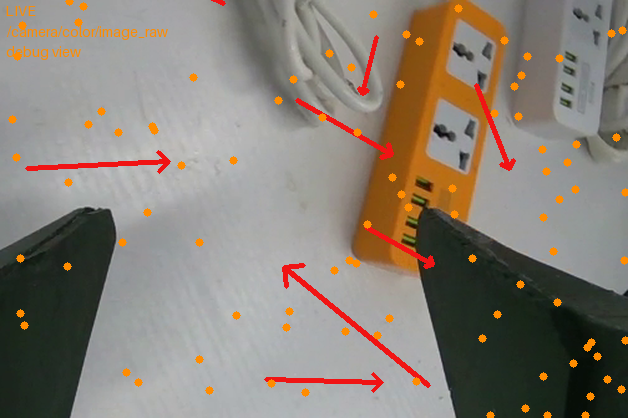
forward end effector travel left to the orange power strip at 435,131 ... 0.117 metres
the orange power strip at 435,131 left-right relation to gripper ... right
